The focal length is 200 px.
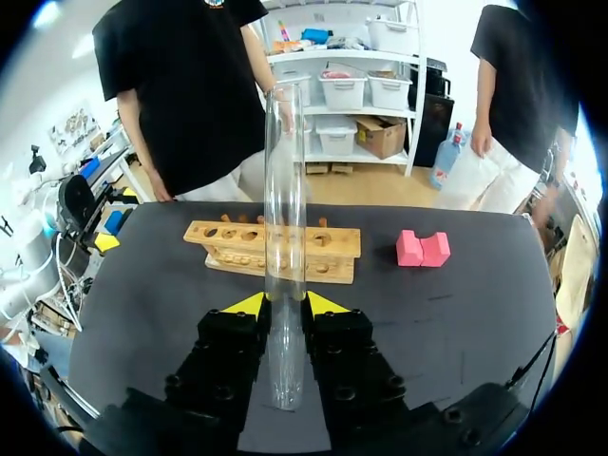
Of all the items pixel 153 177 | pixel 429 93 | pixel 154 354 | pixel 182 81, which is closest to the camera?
pixel 154 354

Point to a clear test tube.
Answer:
(286, 218)

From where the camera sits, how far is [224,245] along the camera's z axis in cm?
24.8

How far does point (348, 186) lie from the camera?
1.516 meters

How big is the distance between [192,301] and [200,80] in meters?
0.436

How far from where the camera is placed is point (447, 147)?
1109 millimetres

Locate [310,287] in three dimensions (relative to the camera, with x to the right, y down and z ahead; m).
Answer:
(0.026, 0.095, 0.279)

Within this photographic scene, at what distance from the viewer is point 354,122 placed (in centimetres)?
138.1

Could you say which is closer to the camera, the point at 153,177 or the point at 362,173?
the point at 153,177

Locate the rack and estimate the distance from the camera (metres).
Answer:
[245,235], 0.253 metres

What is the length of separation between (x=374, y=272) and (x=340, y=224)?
105 mm

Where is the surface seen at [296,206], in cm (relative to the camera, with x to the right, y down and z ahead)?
(0.2, -0.7, 10.0)

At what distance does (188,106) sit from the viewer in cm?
34.6

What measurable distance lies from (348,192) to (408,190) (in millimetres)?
501

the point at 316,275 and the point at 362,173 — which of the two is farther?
the point at 362,173

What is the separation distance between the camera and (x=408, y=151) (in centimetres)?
134.9

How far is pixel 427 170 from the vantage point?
1503 mm

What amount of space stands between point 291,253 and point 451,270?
310 millimetres

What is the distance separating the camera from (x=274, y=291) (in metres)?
0.096
